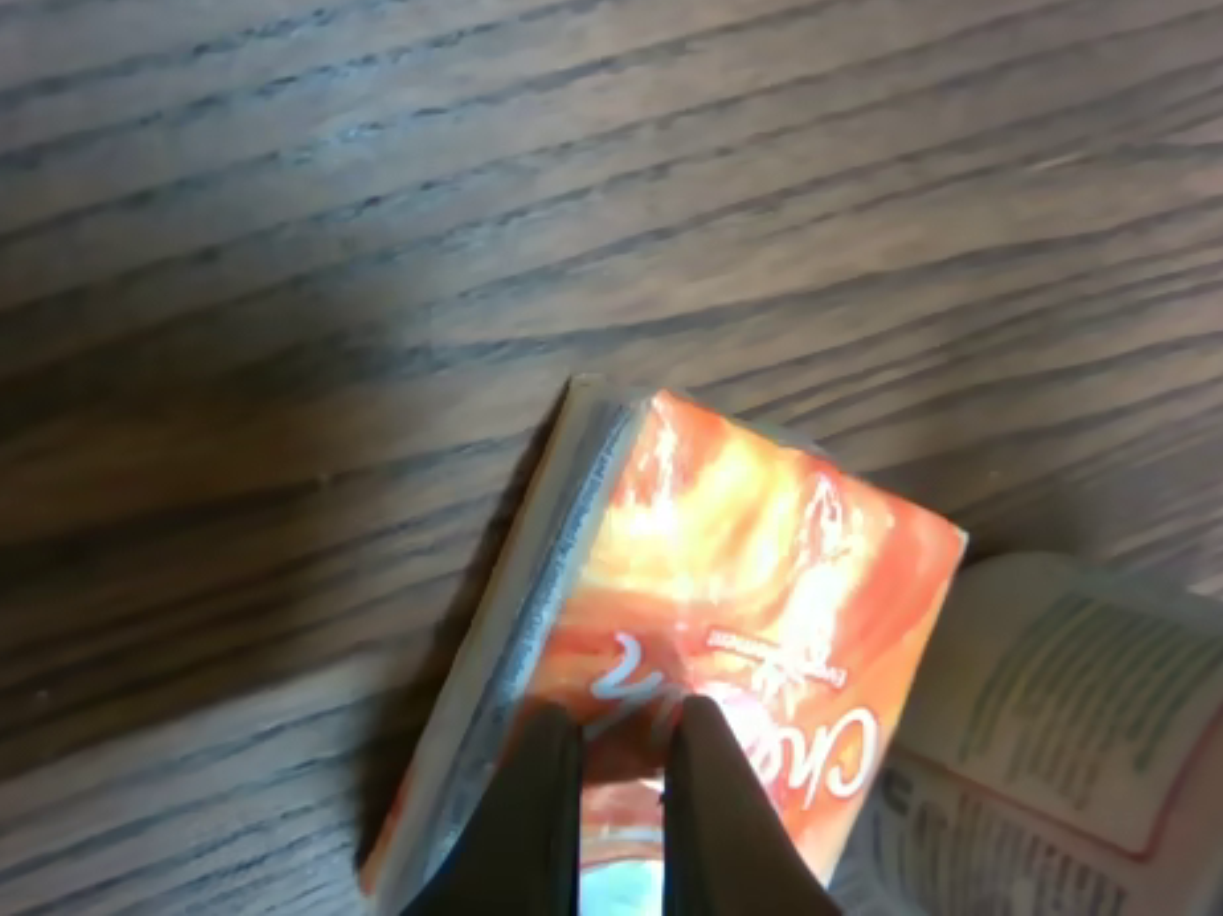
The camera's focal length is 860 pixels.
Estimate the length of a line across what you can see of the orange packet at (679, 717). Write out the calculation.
Physical span ≈ 5.4 cm
Edge pixels: (473, 628), (861, 796)
Span in the image = √((861 − 473)² + (796 − 628)²) = 423 px
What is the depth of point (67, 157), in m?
0.09
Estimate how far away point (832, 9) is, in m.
0.12
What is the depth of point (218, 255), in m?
0.10
